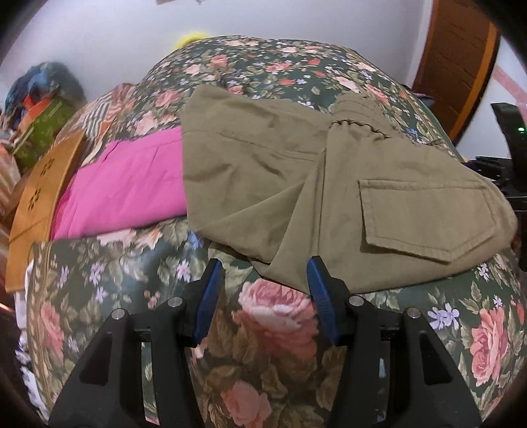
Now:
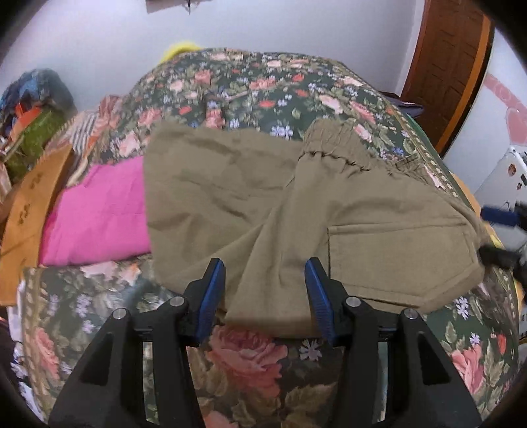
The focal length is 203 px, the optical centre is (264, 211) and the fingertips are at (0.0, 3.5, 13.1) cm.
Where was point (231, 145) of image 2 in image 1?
[269, 109]
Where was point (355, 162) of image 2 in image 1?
[379, 130]
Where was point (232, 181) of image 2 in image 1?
[270, 141]
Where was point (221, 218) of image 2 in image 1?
[262, 173]
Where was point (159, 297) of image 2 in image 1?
[182, 259]
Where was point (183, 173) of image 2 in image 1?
[225, 131]
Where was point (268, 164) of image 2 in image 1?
[302, 129]
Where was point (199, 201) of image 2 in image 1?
[240, 156]
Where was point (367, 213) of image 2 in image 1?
[395, 172]
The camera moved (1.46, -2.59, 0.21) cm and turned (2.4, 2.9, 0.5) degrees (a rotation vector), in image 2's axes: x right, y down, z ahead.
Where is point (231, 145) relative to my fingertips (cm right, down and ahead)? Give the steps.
Same point in image 1: (269, 109)
Lens distortion: too large to triangulate
Estimated depth ≈ 17.3 cm
Right of the camera ≈ -3.0 cm
Down from the camera ≈ -5.9 cm
From the fingertips = (right, down, depth) - fingertips = (-3.0, -5.9, 17.3) - (0.0, 3.5, 13.1) = (-3.0, -9.4, 4.2) cm
Between the fingers? no
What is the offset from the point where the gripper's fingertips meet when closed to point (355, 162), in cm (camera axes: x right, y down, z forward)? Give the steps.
Same point in image 1: (379, 130)
Lens distortion: too large to triangulate
Estimated depth ≈ 16.6 cm
Right of the camera ≈ 8.2 cm
Down from the camera ≈ -4.5 cm
From the fingertips = (right, down, depth) - fingertips = (8.2, -4.5, 16.6) - (0.0, 3.5, 13.1) = (8.2, -8.0, 3.5) cm
Between the fingers? no
